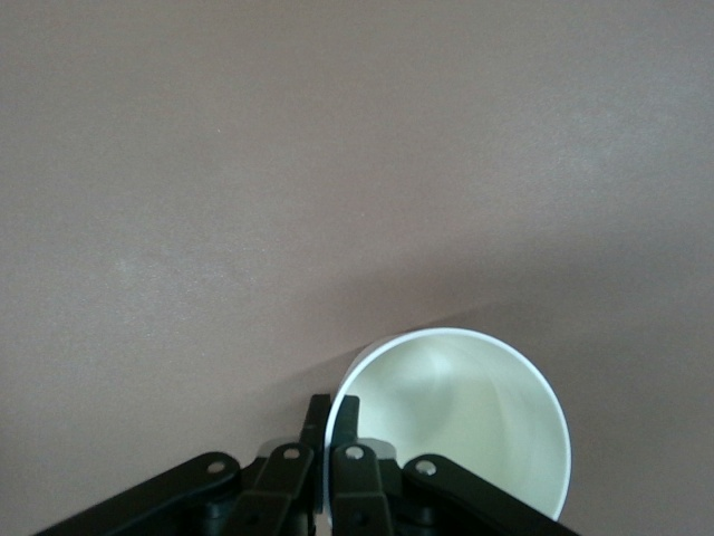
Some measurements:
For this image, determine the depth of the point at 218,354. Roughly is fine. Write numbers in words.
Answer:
twenty-one centimetres
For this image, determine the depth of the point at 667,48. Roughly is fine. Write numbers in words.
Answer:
twenty-two centimetres
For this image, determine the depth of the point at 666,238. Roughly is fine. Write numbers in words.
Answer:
twenty-two centimetres
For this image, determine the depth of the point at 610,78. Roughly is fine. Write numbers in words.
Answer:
twenty-two centimetres
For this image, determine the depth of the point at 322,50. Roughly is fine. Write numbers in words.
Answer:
twenty-two centimetres
